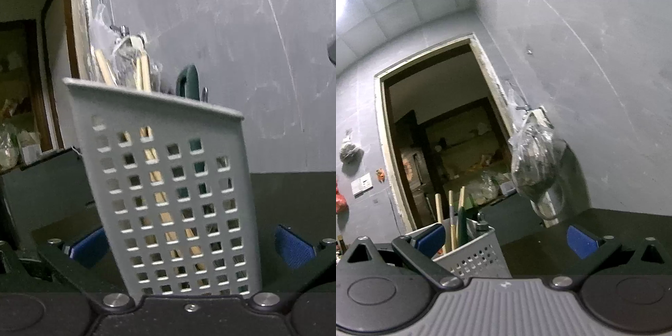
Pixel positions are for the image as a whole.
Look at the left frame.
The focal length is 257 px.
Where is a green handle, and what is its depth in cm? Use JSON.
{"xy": [189, 81], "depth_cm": 17.3}
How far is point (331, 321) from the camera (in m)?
0.04
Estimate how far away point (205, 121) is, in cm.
10.7
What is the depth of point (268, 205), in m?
0.37
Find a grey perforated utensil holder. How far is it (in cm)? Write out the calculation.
Pixel: (175, 195)
Opposite edges: (93, 195), (249, 175)
Size in pixels = sqrt((249 - 93)^2 + (195 - 175)^2) = 157 px
Real size ≈ 7.2 cm
Distance = focal length * real size / size in pixels = 257 * 7.2 / 157 = 11.8 cm
